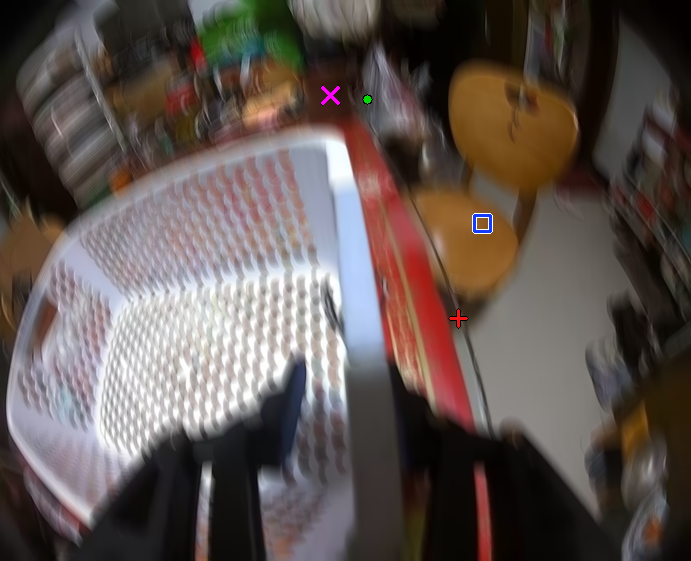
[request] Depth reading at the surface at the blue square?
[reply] About 74.3 centimetres.
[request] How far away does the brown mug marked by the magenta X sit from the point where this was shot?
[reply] I'd say 43.5 centimetres.
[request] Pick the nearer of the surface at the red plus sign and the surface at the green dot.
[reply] Should be the surface at the red plus sign.
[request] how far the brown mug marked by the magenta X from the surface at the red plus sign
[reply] roughly 50.9 centimetres
